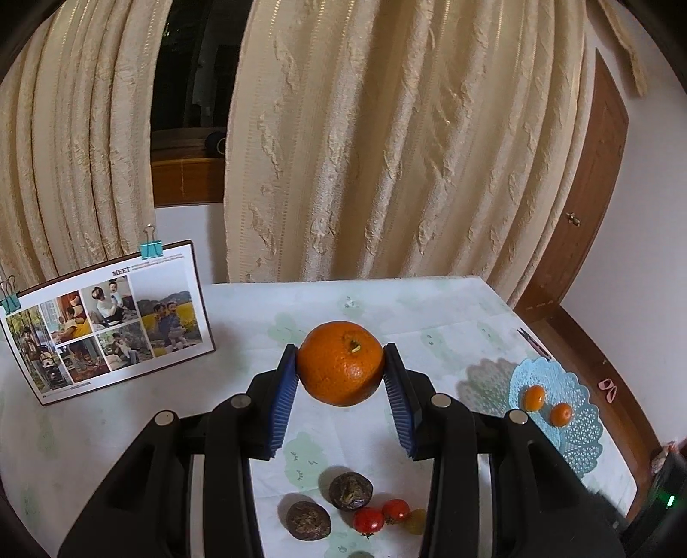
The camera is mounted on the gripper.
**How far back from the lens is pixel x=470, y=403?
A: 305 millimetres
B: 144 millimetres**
A

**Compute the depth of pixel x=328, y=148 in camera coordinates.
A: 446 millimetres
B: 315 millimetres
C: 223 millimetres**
A

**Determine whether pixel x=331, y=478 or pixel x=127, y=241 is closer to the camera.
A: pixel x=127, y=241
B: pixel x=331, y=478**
B

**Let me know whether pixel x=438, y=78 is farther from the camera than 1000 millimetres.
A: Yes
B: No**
B

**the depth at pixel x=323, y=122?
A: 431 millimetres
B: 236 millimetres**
A

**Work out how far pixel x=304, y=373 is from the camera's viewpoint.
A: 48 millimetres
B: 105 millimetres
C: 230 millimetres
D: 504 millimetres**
B

